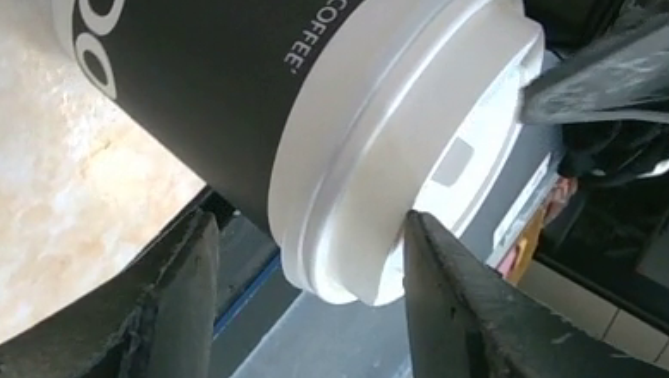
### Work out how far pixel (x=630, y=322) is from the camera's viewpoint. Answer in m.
4.591 meters or so.

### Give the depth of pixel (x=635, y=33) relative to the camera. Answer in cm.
Close to 15.6 centimeters.

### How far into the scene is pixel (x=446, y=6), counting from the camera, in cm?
Around 14.8 centimeters.

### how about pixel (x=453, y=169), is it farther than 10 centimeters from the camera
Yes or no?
Yes.

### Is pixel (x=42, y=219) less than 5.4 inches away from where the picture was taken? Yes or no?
No.

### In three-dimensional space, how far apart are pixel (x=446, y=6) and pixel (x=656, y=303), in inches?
189.4 inches

